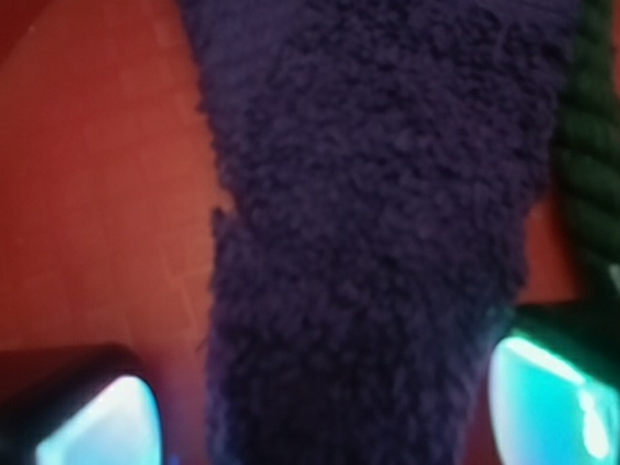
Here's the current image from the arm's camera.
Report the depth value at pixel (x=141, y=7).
Depth: 92 mm.

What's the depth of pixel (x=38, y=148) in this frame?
I'd estimate 86 mm.

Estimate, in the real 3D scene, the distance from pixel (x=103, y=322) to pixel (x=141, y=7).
Just about 65 mm.

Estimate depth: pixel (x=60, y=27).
It's about 91 mm away.

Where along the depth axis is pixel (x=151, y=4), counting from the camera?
Roughly 92 mm.

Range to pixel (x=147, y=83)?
The depth is 88 mm.

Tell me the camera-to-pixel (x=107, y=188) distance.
Depth: 84 mm.

